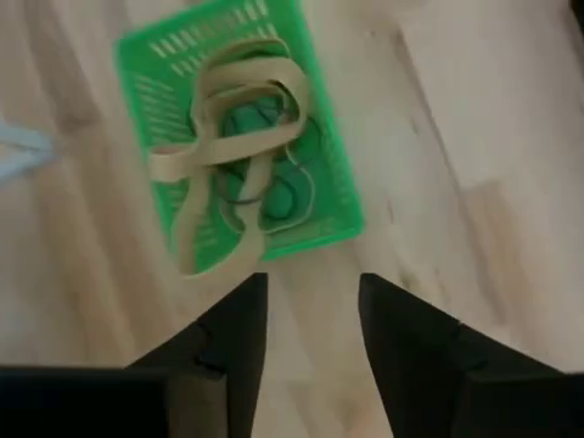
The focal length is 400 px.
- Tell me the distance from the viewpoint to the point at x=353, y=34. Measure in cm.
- 26.5 centimetres.
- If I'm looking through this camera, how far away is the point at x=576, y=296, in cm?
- 25.0 centimetres.
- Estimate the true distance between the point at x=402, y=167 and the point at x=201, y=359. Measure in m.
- 0.228 metres.
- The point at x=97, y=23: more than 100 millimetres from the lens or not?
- Yes.
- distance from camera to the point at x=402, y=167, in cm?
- 26.3 centimetres.
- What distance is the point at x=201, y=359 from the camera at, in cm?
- 5.9 centimetres.
